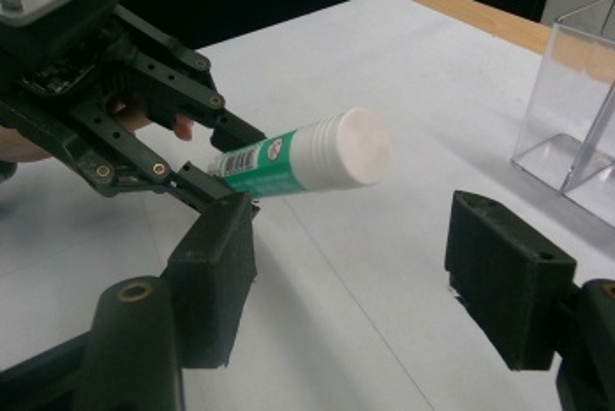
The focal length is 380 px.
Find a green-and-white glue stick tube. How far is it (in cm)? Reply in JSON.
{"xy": [332, 156], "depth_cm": 12.8}
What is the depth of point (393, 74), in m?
0.377
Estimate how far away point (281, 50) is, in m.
0.437
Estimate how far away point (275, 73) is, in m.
0.402
